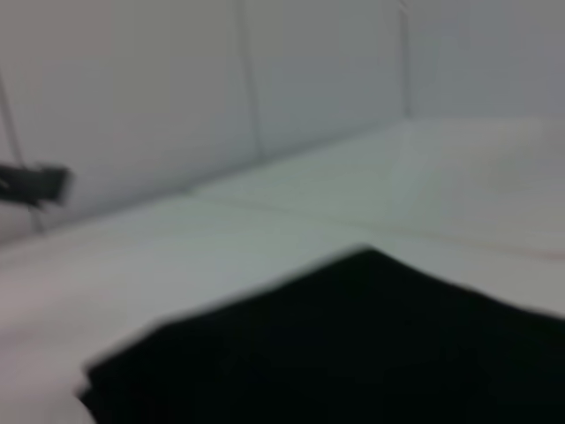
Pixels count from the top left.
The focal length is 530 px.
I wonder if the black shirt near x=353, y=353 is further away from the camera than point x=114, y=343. no
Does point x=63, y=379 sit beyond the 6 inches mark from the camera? yes
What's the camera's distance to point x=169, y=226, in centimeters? 63.5 centimeters
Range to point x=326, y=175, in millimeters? 764 millimeters
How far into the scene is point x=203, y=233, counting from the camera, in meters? 0.590 meters
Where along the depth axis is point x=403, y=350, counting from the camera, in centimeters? 31.8 centimeters
